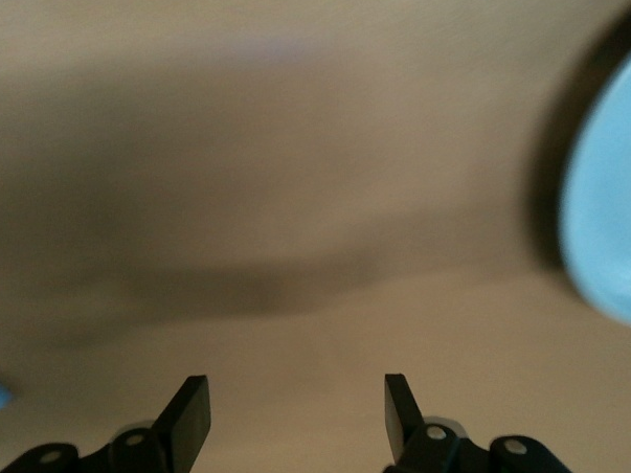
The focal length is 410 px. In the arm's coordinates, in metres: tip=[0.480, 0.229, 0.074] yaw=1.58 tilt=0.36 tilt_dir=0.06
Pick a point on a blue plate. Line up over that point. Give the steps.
Blue plate: at (613, 209)
Spot straight below the gripper: (300, 281)
Error right in the picture ≈ 0.171 m
Error up in the picture ≈ 0.042 m
Picture right, in the arm's axes = (cos(yaw), sin(yaw)) = (cos(1.58), sin(1.58)) = (-0.009, 1.000)
Picture up, in the arm's axes = (-sin(yaw), cos(yaw)) = (-1.000, -0.009)
Move = error right × picture right + error up × picture up = 0.171 × (-0.009, 1.000) + 0.042 × (-1.000, -0.009) = (-0.044, 0.171) m
New position = tip + move = (0.480, 0.229) + (-0.044, 0.171) = (0.436, 0.400) m
Length of the move = √((-0.044)² + 0.171²) = 0.177 m
Already lined up (within 0.02 m)? 0.177 ≥ 0.02, so no
